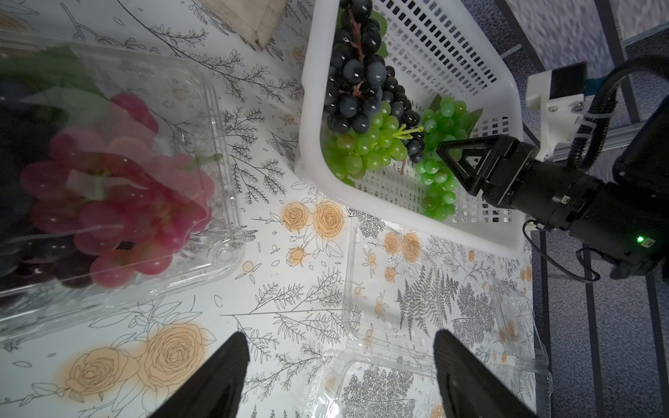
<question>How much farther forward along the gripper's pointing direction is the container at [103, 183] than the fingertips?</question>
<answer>4.3cm</answer>
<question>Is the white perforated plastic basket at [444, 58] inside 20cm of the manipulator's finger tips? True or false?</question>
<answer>False</answer>
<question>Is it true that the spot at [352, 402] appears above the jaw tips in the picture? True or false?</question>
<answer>False</answer>
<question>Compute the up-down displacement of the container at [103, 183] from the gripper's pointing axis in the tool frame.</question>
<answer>4.7cm up</answer>
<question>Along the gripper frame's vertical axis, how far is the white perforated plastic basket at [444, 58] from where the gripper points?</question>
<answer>11.3cm up</answer>
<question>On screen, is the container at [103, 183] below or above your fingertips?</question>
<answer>Above</answer>
